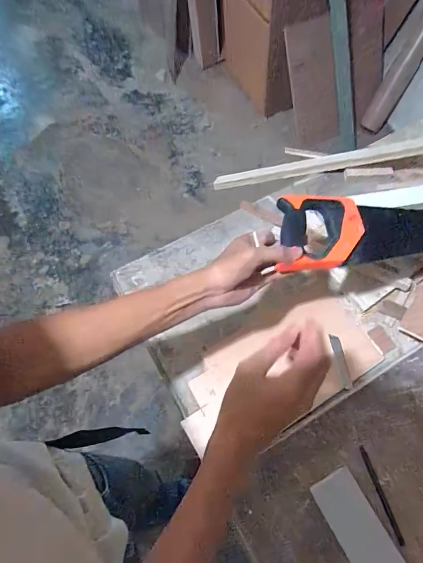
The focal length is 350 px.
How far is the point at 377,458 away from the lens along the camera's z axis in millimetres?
480

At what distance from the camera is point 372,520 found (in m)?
0.44

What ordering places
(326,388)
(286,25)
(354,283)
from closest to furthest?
(326,388) < (354,283) < (286,25)

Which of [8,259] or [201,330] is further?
[8,259]

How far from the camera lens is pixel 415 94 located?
1729 mm

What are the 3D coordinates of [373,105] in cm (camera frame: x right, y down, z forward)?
(87.0, -91.4, 189.4)

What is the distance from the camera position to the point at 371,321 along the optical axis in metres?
0.63

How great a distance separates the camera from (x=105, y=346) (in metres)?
0.41

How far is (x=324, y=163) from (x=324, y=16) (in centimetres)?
122.0

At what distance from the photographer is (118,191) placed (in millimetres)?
1912

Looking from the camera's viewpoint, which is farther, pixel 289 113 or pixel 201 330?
pixel 289 113

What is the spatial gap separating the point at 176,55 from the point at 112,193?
3.206 feet

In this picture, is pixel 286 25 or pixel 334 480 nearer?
pixel 334 480

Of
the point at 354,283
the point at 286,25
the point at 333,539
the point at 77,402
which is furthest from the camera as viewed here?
the point at 286,25

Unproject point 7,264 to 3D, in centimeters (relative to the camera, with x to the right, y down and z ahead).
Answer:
(-95.4, -6.2, 178.7)

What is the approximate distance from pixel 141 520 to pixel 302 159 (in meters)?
0.77

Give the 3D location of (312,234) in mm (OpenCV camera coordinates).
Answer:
(214, -93, 727)

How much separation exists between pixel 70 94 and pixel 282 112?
1.25m

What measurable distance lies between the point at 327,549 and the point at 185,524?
0.20 meters

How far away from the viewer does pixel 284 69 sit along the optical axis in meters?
1.96

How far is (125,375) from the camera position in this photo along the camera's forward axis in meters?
1.44

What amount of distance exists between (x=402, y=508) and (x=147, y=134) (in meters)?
2.12

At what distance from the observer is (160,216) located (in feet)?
6.00
